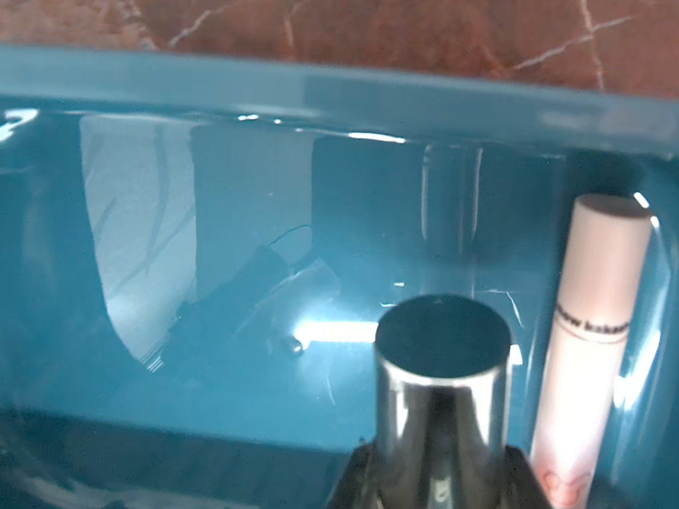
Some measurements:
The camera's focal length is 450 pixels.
the spot at pixel 248,241 camera distance: 5.5 inches
the spot at pixel 73,324 camera distance: 6.6 inches
the spot at pixel 349,55 camera distance: 4.5 inches
the spot at pixel 289,249 camera distance: 5.4 inches
the spot at pixel 148,359 camera distance: 6.5 inches
